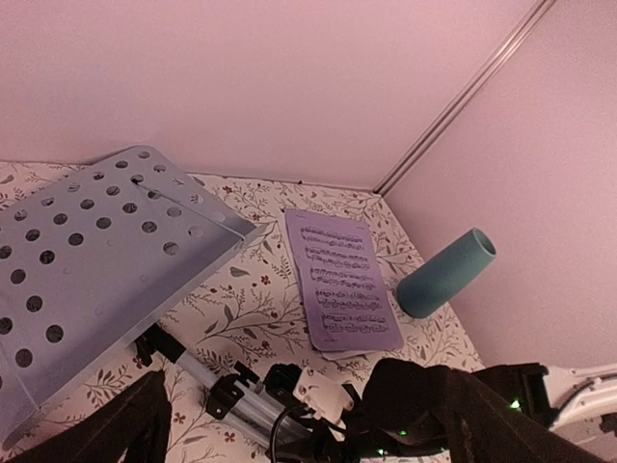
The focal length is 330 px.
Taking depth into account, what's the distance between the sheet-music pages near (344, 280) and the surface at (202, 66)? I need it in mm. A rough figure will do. approximately 442 millimeters
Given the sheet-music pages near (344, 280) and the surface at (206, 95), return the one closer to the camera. the surface at (206, 95)
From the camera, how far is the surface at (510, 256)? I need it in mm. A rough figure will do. approximately 694 millimeters
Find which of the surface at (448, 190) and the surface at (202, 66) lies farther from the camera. the surface at (448, 190)
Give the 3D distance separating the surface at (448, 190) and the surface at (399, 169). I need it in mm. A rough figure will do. approximately 160 millimeters
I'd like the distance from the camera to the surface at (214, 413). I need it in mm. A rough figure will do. approximately 312 millimeters
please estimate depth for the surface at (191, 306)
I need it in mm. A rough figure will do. approximately 412 millimeters
